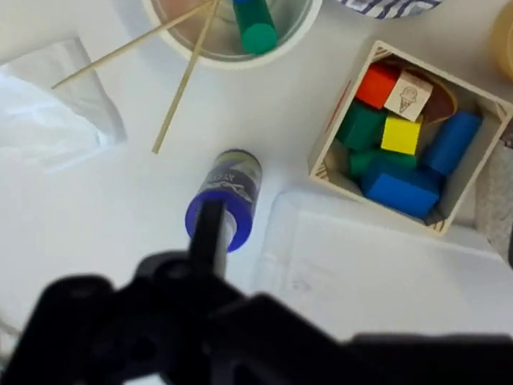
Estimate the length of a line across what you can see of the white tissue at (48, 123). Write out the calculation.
Real size ≈ 11.4 cm
Edge pixels: (24, 55), (65, 167)
Apparent size = √((65 - 24)² + (167 - 55)²) = 119 px
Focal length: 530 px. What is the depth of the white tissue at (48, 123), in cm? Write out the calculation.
Depth = focal length · real size / apparent size = 530 · 11.4 / 119 = 50.8 cm
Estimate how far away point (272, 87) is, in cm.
50.4
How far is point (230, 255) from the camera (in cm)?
55.0
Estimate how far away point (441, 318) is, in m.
0.55
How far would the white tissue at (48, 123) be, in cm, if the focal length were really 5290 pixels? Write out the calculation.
Depth = focal length · real size / apparent size = 5290 · 11.4 / 119 = 506.8 cm
